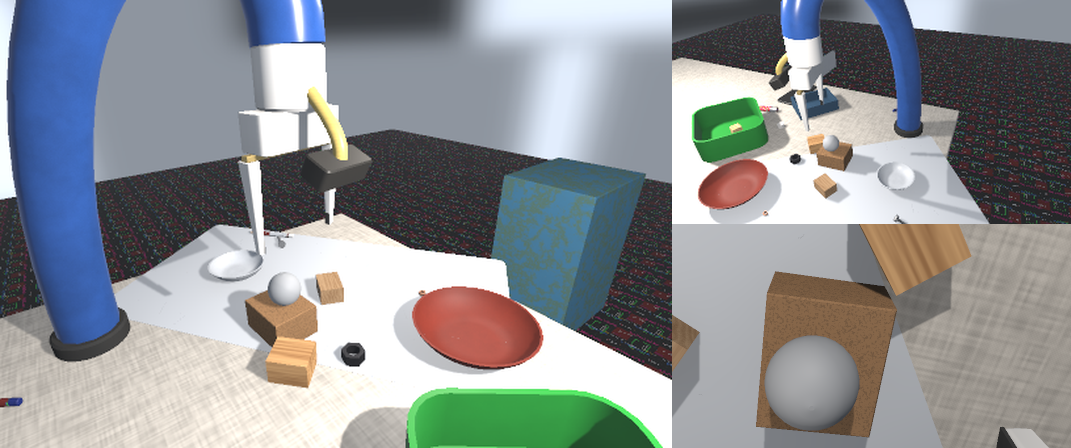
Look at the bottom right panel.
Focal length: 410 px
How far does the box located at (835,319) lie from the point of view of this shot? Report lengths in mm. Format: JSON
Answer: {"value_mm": 199}
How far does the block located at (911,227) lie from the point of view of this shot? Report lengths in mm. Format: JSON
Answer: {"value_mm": 194}
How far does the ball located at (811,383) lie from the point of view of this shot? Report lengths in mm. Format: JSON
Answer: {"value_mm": 166}
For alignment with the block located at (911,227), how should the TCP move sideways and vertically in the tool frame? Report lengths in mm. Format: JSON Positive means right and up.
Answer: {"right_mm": 47, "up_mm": 33}
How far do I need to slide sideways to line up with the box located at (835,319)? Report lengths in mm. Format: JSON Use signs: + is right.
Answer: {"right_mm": 11}
